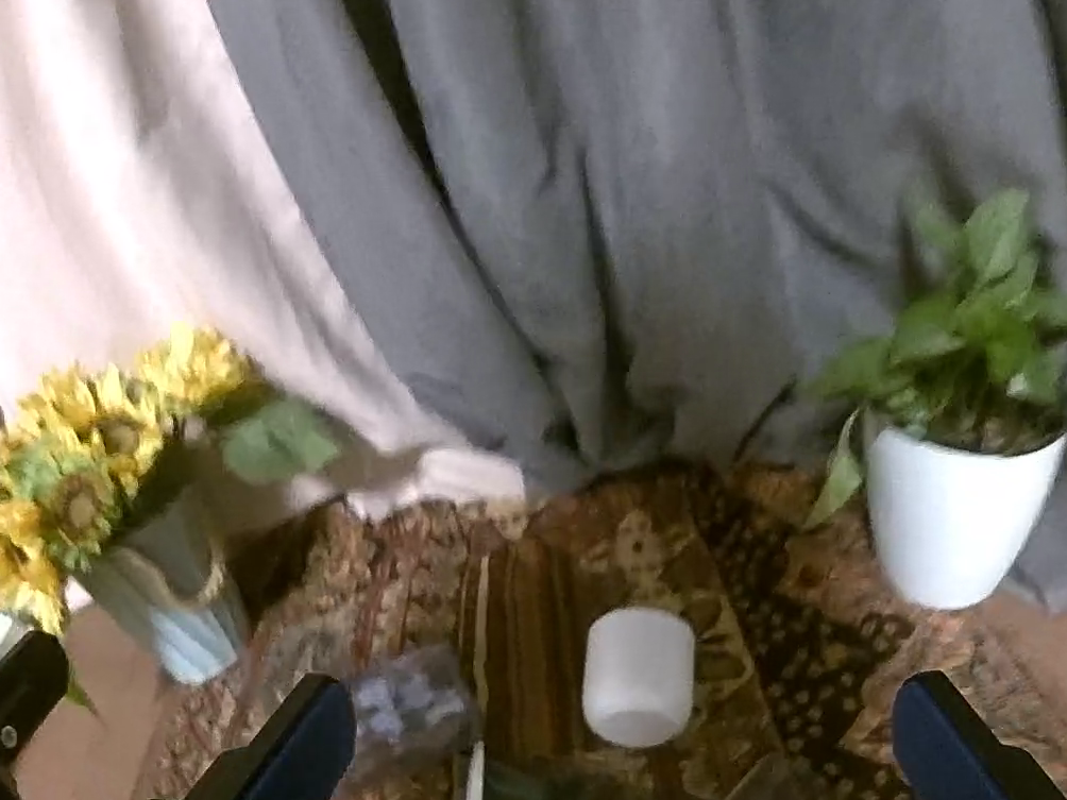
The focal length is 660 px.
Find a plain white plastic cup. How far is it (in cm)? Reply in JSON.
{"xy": [639, 668], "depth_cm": 36.6}
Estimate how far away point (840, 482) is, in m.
0.384
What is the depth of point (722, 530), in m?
0.542
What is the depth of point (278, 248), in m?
0.448
